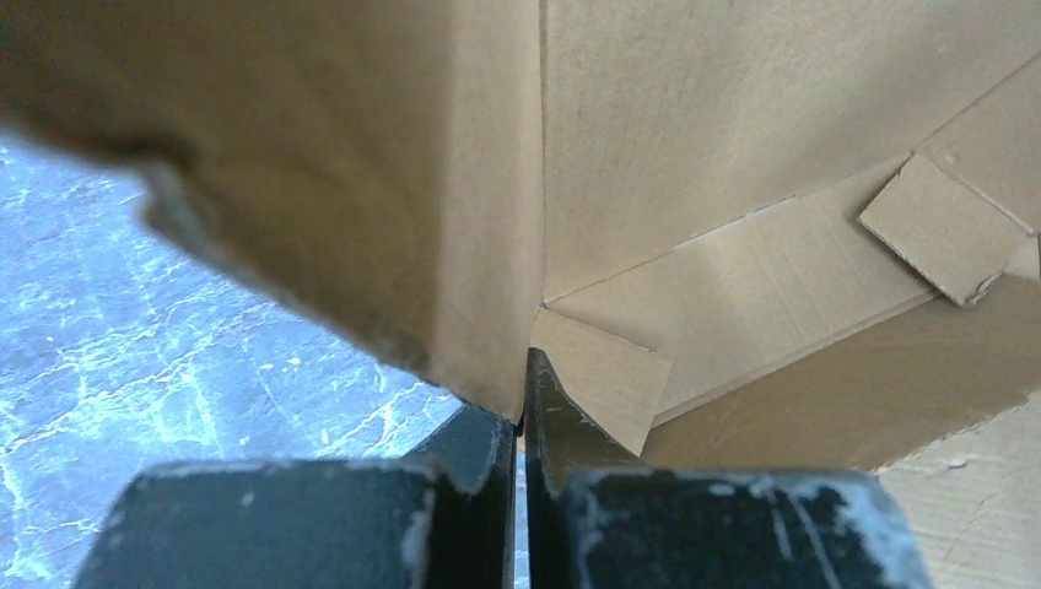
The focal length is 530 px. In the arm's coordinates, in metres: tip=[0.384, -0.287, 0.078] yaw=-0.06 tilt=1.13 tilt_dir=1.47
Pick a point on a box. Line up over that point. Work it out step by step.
Box: at (706, 260)
Going straight down, the gripper lands at: (511, 381)
Error right in the image: about 0.083 m
Error up in the image: about 0.050 m
Image right, in the arm's axes = (cos(yaw), sin(yaw)) = (cos(-0.06), sin(-0.06)) = (0.998, -0.060)
Image up, in the arm's axes = (-sin(yaw), cos(yaw)) = (0.060, 0.998)
Move = error right * image right + error up * image up = 0.083 * (0.998, -0.060) + 0.050 * (0.060, 0.998) = (0.086, 0.045) m
Target = tip + move = (0.384, -0.287) + (0.086, 0.045) = (0.470, -0.242) m
Length of the move = sqrt(0.086^2 + 0.045^2) = 0.097 m
Lined up before the move (within 0.02 m)? 0.097 >= 0.02, so no
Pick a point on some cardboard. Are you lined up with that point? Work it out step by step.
Cardboard: at (944, 230)
Going straight down, the gripper lands at: (511, 381)
Error right in the image: about 0.177 m
Error up in the image: about 0.059 m
Image right, in the arm's axes = (cos(yaw), sin(yaw)) = (cos(-0.06), sin(-0.06)) = (0.998, -0.060)
Image up, in the arm's axes = (-sin(yaw), cos(yaw)) = (0.060, 0.998)
Move = error right * image right + error up * image up = 0.177 * (0.998, -0.060) + 0.059 * (0.060, 0.998) = (0.180, 0.048) m
Target = tip + move = (0.384, -0.287) + (0.180, 0.048) = (0.564, -0.239) m
Length of the move = sqrt(0.180^2 + 0.048^2) = 0.186 m
Lined up (within 0.02 m)? 0.186 >= 0.02, so no
